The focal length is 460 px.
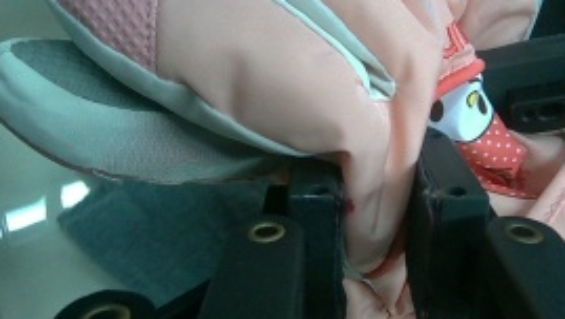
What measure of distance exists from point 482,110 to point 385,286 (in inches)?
1.65

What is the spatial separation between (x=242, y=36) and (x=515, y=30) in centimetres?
6.6

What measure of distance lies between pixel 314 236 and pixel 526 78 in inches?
2.17

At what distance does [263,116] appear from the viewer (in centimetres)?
7.5

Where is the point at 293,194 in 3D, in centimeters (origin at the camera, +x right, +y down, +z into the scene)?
(0.2, 0.6, 7.6)

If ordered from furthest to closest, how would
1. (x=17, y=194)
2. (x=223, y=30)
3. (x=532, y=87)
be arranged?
(x=17, y=194)
(x=532, y=87)
(x=223, y=30)

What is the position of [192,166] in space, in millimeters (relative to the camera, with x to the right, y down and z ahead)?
(-16, 1, 83)

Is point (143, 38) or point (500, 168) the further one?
point (500, 168)

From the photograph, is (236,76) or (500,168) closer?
(236,76)

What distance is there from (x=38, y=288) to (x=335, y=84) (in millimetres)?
180

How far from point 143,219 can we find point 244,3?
175 millimetres

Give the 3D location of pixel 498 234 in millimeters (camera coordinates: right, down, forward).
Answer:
(32, 11, 65)

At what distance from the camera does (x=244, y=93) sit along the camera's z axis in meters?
0.074

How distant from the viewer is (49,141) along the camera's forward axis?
0.078m

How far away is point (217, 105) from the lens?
0.076 meters

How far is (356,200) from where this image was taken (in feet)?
0.262

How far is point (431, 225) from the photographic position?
0.072 meters

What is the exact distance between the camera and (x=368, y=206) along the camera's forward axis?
0.264 ft

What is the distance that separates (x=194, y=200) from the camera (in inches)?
9.29

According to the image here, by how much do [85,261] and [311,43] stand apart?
17.7cm

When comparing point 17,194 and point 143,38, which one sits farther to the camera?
point 17,194

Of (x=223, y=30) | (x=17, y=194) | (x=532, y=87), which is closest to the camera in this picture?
(x=223, y=30)

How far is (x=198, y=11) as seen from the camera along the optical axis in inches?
2.74
